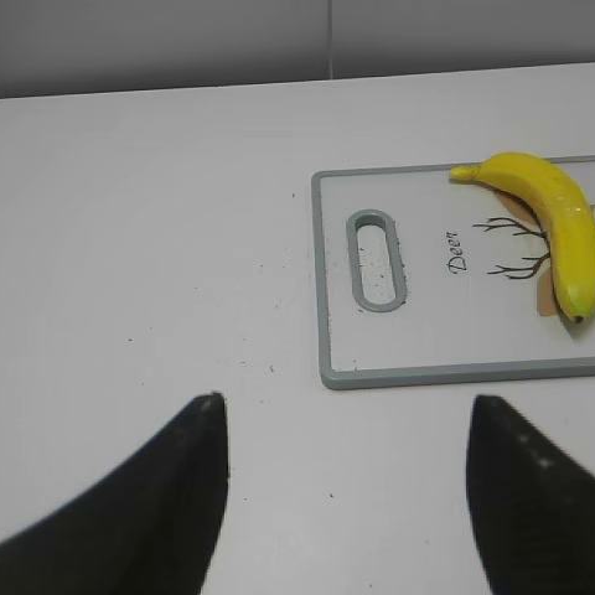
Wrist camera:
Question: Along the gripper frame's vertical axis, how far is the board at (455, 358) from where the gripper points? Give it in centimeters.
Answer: 12.9cm down

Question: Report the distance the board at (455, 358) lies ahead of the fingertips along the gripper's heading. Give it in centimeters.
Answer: about 28.0cm

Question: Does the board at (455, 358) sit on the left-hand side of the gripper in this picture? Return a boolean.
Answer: false

